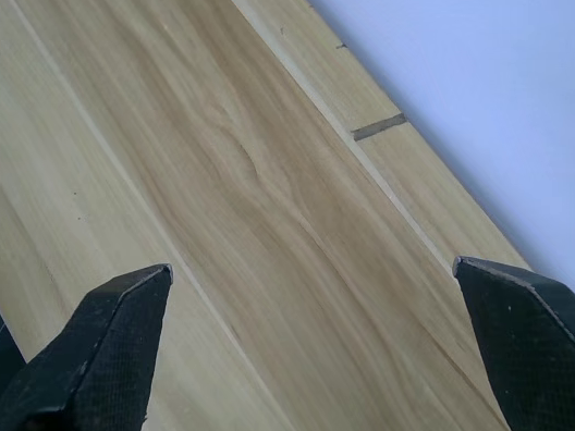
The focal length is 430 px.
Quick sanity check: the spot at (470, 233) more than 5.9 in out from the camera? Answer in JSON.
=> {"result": true}
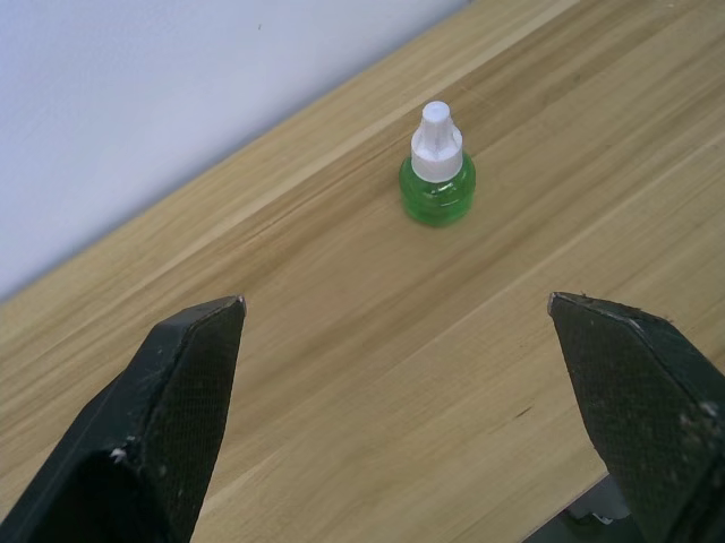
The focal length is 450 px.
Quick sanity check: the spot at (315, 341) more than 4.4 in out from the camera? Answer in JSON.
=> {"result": true}
